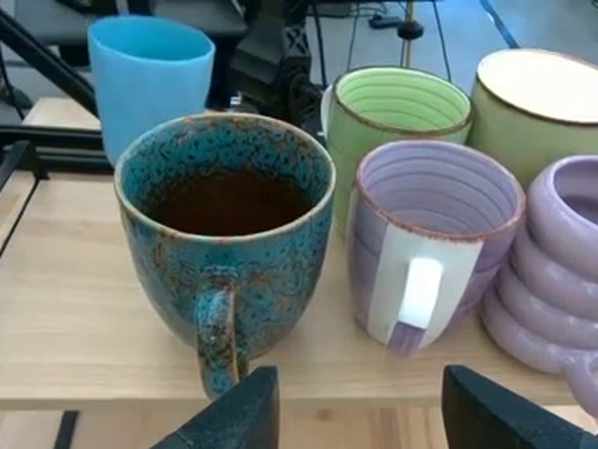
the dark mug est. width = 103 millimetres
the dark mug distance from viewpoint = 277 millimetres
